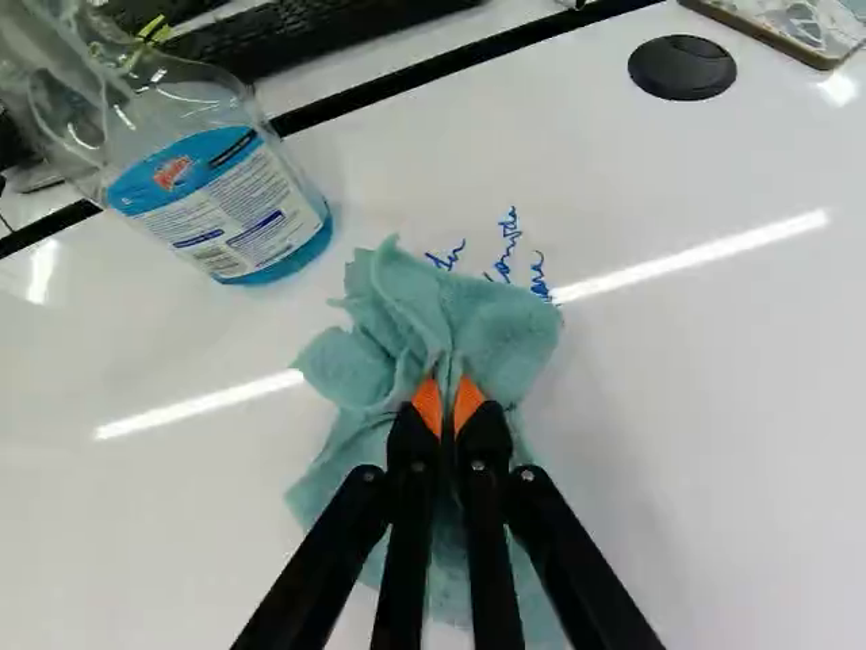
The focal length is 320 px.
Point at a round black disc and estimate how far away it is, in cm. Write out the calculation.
Pixel: (684, 65)
Edge pixels: (628, 67), (736, 67)
Size in the image = 736 - 628 = 108 px
True size ≈ 9.1 cm
Depth = focal length * true size / size in the image = 320 * 9.1 / 108 = 27.0 cm
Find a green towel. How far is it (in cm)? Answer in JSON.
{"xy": [376, 327], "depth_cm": 17.4}
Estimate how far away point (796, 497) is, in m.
0.169
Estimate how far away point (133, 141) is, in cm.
16.0
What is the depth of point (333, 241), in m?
0.279
